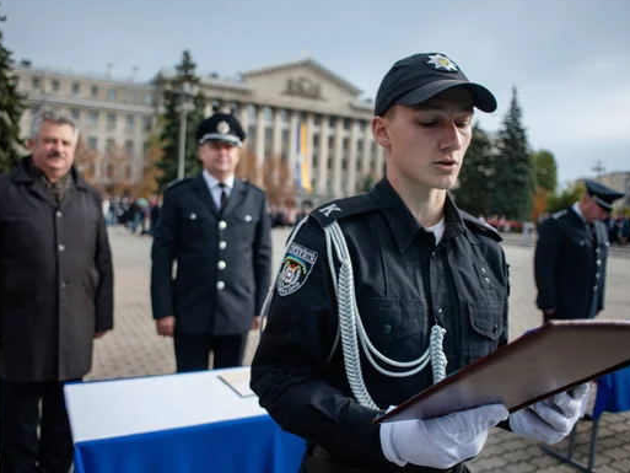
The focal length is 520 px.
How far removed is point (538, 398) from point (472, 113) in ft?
2.54

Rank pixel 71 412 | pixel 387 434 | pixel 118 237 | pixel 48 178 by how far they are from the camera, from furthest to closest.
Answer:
pixel 118 237 > pixel 48 178 > pixel 71 412 > pixel 387 434

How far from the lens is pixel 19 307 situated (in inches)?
115

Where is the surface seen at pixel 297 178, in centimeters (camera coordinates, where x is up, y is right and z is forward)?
(661, -199, 5947)

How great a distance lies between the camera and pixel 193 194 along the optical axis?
3.79 m

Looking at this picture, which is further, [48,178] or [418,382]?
[48,178]

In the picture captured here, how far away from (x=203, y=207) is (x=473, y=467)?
8.93 feet

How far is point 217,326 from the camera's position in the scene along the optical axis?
3.65 m

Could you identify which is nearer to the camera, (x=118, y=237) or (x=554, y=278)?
(x=554, y=278)

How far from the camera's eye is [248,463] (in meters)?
2.23

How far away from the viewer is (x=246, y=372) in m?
2.79

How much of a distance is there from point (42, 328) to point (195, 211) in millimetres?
1275

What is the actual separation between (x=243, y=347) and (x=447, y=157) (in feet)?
9.21

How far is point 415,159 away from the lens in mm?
1436

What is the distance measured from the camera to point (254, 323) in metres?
3.95

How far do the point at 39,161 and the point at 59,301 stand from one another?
840 millimetres

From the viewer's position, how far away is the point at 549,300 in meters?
5.17

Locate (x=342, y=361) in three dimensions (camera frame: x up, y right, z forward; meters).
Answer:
(-0.35, 0.07, 1.44)

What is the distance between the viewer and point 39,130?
3.02 meters

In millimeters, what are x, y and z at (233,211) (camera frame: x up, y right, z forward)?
(182, -601, 3828)

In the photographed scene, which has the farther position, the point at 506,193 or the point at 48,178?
the point at 506,193

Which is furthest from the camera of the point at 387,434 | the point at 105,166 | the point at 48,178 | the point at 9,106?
the point at 105,166

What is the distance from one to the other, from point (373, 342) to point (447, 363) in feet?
0.74
